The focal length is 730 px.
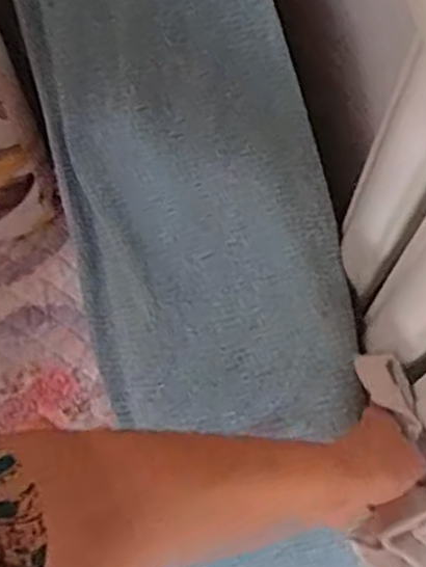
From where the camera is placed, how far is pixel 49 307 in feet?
2.75

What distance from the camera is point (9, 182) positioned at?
0.78 m

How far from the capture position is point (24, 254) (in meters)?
0.88

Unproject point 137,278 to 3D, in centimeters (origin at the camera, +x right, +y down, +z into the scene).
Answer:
(-7.0, -0.5, 69.1)

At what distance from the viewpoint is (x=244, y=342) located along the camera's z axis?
0.66 m

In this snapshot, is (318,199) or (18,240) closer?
(318,199)

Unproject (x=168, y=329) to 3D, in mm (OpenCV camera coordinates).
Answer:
(-40, 41, 671)

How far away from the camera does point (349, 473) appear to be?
0.48m

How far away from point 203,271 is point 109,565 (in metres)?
0.32

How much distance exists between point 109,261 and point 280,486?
32.2 cm

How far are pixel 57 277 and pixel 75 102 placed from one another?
219mm

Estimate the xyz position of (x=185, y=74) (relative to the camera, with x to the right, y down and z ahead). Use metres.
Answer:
(-0.026, -0.195, 0.670)

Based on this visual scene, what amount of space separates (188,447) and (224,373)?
0.21 meters

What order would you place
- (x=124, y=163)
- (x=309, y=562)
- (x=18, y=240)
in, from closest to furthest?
(x=309, y=562) < (x=124, y=163) < (x=18, y=240)

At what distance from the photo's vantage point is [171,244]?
68.7cm

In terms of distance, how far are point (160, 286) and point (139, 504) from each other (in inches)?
11.81

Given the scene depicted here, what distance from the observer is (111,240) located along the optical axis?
70.7cm

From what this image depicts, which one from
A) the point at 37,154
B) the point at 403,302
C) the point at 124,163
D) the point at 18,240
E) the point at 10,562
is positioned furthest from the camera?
the point at 18,240

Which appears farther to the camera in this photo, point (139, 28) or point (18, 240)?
point (18, 240)

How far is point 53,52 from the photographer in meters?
0.68

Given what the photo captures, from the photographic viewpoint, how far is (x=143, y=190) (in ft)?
2.27

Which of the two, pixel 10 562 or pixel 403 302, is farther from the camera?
pixel 403 302

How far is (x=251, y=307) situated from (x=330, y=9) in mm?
444
